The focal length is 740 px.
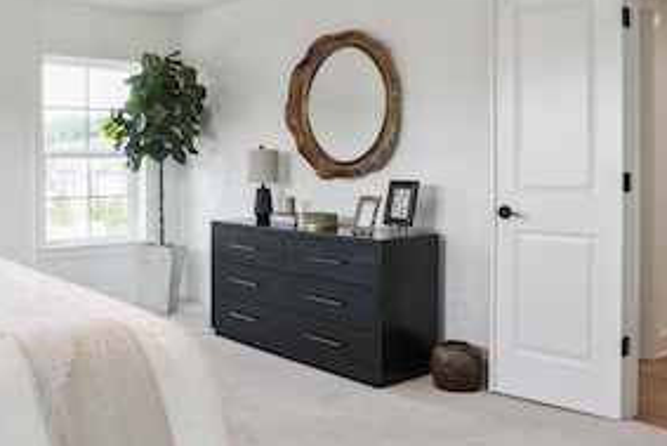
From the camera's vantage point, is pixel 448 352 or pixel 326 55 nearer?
pixel 448 352

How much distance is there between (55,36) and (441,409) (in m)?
3.77

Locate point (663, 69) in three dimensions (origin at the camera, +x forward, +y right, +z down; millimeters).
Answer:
(4968, 2066, -988)

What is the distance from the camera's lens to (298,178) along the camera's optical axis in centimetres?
516

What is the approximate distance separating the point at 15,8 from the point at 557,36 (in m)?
3.67

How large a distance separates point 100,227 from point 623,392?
3857mm

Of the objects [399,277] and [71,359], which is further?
[399,277]

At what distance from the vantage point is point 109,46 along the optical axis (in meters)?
5.57

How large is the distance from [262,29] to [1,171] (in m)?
2.15

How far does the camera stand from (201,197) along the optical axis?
6.00 metres

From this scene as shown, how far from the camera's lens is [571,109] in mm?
3661

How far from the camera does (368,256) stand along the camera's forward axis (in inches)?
157

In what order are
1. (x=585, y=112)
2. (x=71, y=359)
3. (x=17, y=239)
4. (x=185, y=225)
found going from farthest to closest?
1. (x=185, y=225)
2. (x=17, y=239)
3. (x=585, y=112)
4. (x=71, y=359)

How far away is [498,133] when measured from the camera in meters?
3.92

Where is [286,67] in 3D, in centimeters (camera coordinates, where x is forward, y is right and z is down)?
(518, -35, -111)

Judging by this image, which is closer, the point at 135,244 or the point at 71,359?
the point at 71,359

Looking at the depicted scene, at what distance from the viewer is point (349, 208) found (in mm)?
4835

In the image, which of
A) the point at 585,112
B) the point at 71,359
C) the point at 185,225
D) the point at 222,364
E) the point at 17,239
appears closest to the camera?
the point at 71,359

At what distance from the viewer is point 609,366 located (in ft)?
11.8

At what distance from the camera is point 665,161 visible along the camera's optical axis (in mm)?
5023

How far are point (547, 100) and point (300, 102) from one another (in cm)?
180

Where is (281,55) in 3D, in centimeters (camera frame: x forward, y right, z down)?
(521, -39, -120)

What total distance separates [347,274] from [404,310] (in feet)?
1.16
